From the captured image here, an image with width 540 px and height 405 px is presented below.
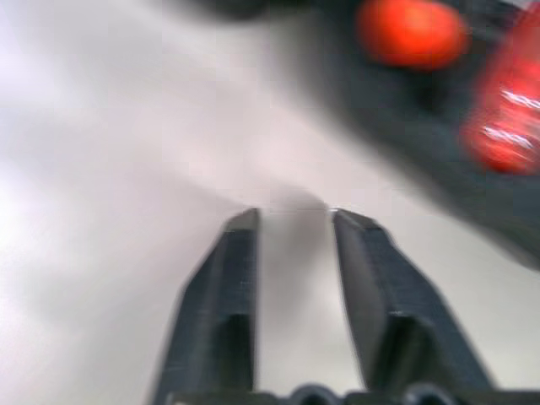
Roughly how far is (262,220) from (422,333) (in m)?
0.06

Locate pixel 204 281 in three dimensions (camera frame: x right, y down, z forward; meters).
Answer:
(-0.013, 0.016, 0.068)

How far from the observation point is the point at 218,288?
0.216ft

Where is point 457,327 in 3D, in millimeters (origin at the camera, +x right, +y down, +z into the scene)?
(35, 23, 60)

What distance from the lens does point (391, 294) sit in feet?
0.21

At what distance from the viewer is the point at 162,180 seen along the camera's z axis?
10.2cm

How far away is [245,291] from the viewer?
0.211 feet

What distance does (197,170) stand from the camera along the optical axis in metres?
0.10

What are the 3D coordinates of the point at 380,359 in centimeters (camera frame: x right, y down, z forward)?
(2.2, 3.1, 6.6)

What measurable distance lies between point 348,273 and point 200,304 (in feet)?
0.12

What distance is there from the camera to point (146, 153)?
102 mm

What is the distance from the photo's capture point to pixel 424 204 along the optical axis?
120 millimetres

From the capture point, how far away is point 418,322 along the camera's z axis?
6.1 centimetres

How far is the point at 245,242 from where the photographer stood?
75 millimetres

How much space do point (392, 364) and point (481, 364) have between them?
0.02 m
